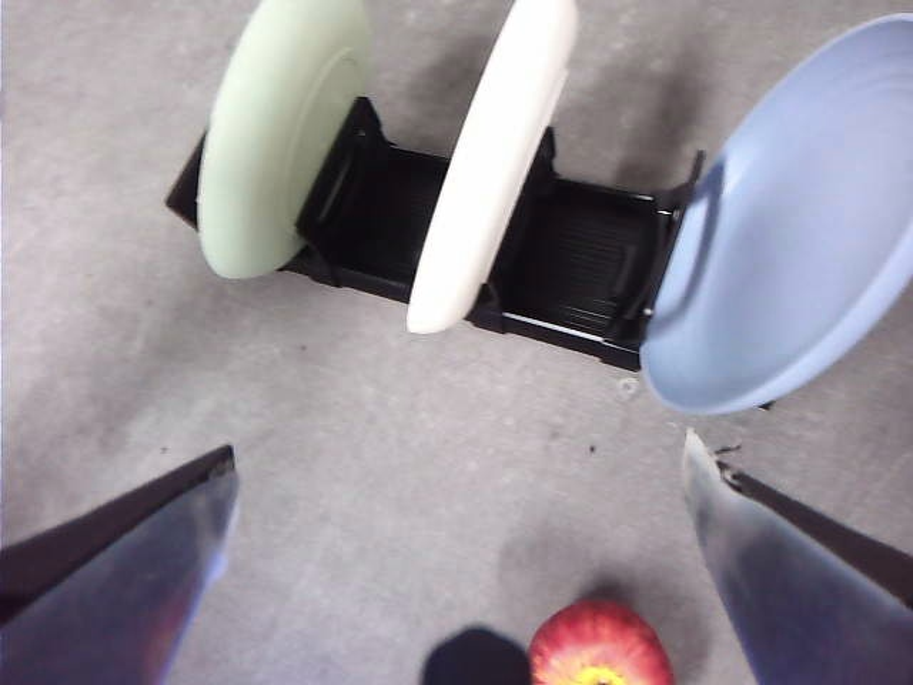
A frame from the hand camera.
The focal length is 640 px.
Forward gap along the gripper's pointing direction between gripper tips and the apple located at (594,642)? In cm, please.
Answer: approx. 11.0 centimetres
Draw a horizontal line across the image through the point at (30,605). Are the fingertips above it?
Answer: yes
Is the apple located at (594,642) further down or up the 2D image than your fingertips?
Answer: down
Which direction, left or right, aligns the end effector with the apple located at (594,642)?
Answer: right
